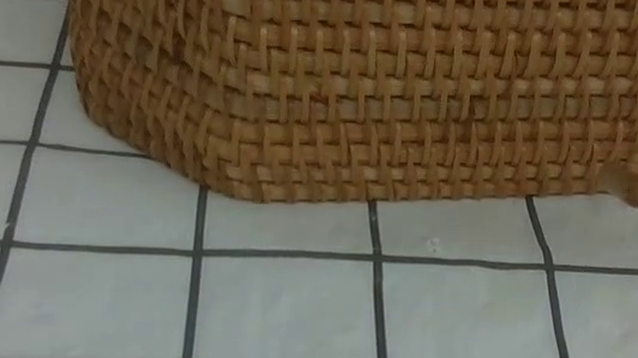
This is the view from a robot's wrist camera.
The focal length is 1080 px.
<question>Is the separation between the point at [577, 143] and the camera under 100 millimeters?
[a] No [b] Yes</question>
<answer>a</answer>
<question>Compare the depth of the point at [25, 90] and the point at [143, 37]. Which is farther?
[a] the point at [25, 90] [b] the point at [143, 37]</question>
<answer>a</answer>
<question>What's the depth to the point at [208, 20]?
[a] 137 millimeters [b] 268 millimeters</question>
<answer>b</answer>
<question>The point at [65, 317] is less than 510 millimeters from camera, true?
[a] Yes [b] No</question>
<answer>a</answer>
